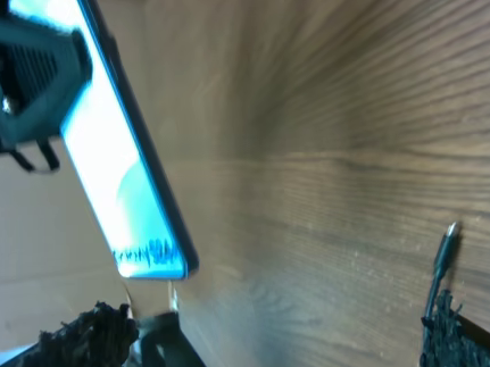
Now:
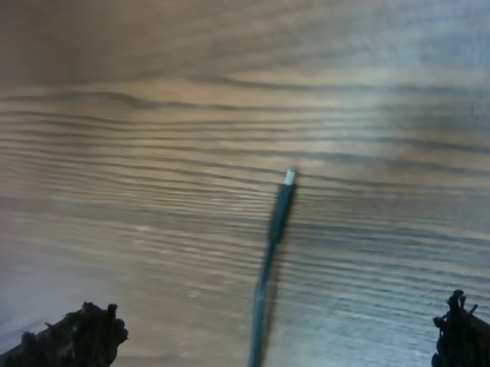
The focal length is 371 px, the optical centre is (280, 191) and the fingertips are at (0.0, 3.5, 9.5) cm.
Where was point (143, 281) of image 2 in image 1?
[356, 293]
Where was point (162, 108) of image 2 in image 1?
[367, 170]
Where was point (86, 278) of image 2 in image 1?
[323, 284]
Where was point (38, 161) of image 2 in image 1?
[298, 201]
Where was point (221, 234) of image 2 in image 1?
[406, 267]
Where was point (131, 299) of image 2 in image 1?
[348, 304]
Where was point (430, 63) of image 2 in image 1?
out of view
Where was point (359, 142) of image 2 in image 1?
out of view
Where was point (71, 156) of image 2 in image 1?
[315, 199]
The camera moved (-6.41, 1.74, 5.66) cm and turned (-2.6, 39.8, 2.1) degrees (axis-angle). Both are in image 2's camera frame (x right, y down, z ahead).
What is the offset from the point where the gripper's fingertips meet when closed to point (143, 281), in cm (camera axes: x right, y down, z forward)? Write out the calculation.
In image 1: (356, 293)
Lens distortion: small
Corrected for the turn = (356, 293) rotated by (2.6, -39.8, -2.1) degrees = (86, 286)
Disparity in x = 86 - 143 = -57 px
Pixels from centre = 86 - 280 = -194 px
Depth = (focal length · move right - pixels from centre · move ahead) / disparity = (371 · (-6.41) - (-194) · 5.66) / (-57) = (-2378.11 - (-1098.04)) / (-57) = -1280.07 / (-57) = 22.5 cm
Right of the camera = (x - centre x) · depth / focal length = (143 - 280) · 22.5 / 371 = -8.3 cm
Down from the camera = (y - centre y) · depth / focal length = (281 - 191) · 22.5 / 371 = 5.5 cm
Offset = (right, down, depth) - fingertips = (-8.3, 5.5, 22.5) - (0.0, 3.5, 9.5) = (-8.3, 2.0, 13.0) cm
Is that point where the fingertips would close? no
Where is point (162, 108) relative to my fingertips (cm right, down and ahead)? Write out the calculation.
In image 1: (367, 170)
Lens distortion: small
Corrected for the turn = (367, 170) rotated by (2.6, -39.8, -2.1) degrees = (93, 151)
Disparity in x = 93 - 162 = -69 px
Pixels from centre = 93 - 280 = -187 px
Depth = (focal length · move right - pixels from centre · move ahead) / disparity = (371 · (-6.41) - (-187) · 5.66) / (-69) = (-2378.11 - (-1058.42)) / (-69) = -1319.69 / (-69) = 19.1 cm
Right of the camera = (x - centre x) · depth / focal length = (162 - 280) · 19.1 / 371 = -6.1 cm
Down from the camera = (y - centre y) · depth / focal length = (108 - 191) · 19.1 / 371 = -4.3 cm
Offset = (right, down, depth) - fingertips = (-6.1, -4.3, 19.1) - (0.0, 3.5, 9.5) = (-6.1, -7.8, 9.6) cm
Is that point where the fingertips would close? no
